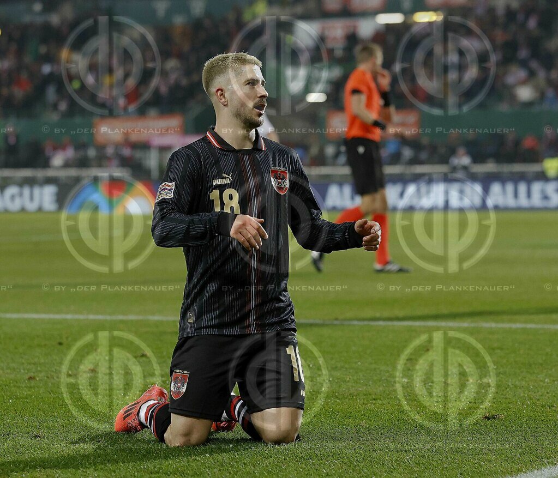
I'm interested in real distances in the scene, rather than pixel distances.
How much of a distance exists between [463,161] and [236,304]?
3745 centimetres

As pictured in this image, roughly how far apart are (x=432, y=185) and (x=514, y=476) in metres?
37.1

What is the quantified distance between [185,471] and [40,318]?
8278 millimetres

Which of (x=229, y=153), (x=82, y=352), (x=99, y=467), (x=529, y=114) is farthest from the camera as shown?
(x=529, y=114)

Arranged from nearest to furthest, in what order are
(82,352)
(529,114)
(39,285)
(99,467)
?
1. (99,467)
2. (82,352)
3. (39,285)
4. (529,114)

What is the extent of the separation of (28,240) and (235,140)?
22726mm

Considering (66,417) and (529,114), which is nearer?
(66,417)

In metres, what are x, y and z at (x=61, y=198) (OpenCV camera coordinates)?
(-5.36, -1.01, 43.72)

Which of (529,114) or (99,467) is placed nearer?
(99,467)

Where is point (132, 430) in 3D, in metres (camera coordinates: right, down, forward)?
(-0.59, 0.78, 7.19)

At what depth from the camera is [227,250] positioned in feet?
22.7

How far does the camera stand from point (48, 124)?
51219mm

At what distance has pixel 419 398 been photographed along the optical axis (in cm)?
852

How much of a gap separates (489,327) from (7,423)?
592 cm

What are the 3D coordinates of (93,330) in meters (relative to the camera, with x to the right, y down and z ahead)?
(-1.34, 0.66, 12.75)

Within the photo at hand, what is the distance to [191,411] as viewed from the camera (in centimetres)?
664

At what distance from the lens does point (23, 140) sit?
165 feet

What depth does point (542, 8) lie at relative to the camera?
52.5m

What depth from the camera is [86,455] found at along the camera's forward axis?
634 centimetres

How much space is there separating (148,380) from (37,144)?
4055 cm

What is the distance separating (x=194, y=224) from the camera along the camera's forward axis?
632cm

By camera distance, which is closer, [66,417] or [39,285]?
[66,417]

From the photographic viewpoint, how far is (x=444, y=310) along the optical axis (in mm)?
14445
